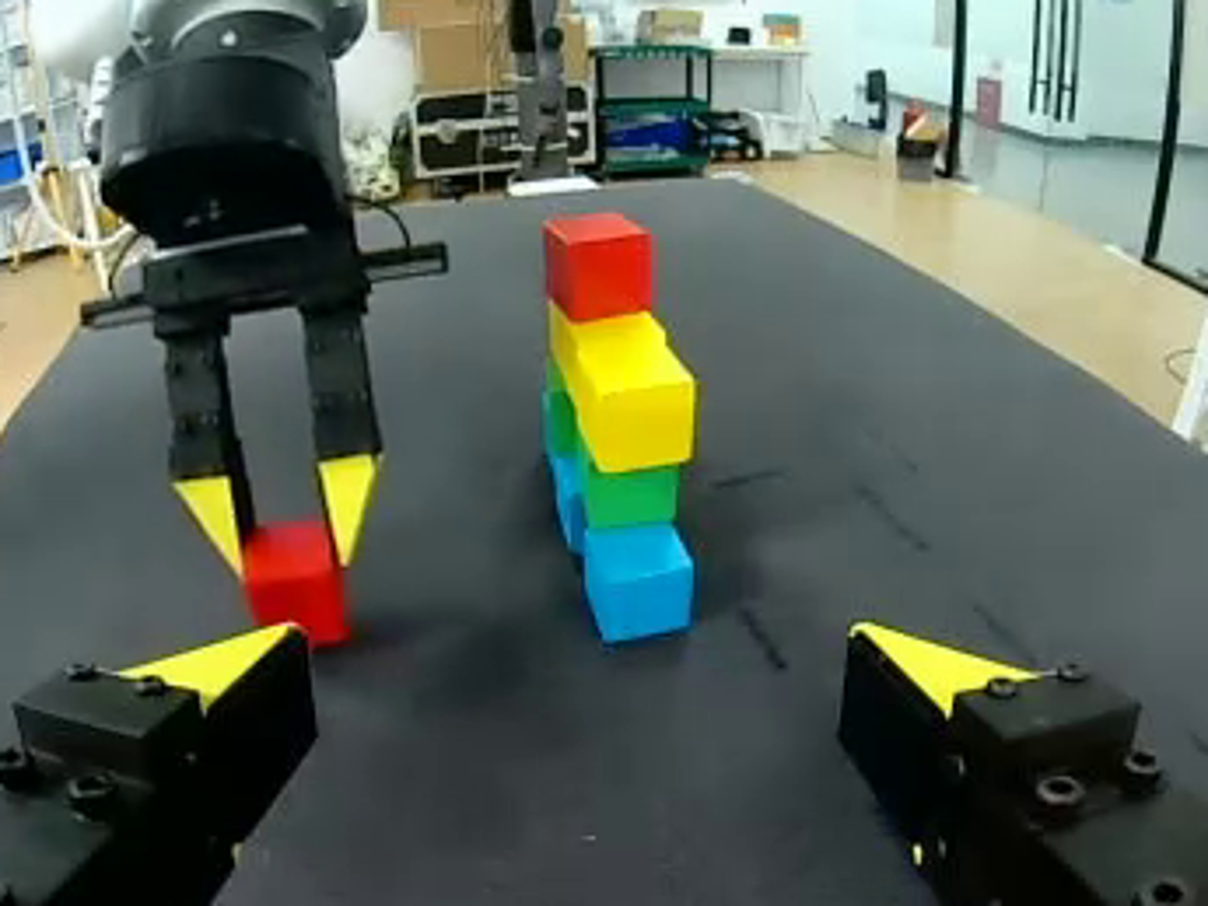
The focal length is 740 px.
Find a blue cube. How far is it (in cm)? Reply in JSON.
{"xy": [639, 575], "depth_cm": 23.0}
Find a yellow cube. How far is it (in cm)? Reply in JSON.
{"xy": [632, 393], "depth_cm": 21.9}
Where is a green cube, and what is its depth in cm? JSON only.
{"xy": [625, 498], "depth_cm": 24.3}
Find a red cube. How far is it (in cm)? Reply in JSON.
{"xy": [288, 557], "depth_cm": 22.2}
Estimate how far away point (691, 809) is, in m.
0.18
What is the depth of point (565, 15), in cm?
365.7
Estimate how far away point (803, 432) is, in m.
0.35
